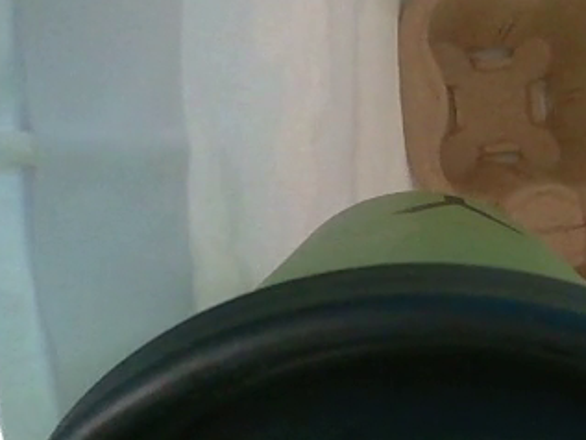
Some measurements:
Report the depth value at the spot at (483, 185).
29.8 cm.
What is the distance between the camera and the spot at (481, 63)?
30.0 cm.
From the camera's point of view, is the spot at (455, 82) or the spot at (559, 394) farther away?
The spot at (455, 82).
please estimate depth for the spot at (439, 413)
5.6 cm.
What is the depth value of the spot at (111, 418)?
6.3 cm.
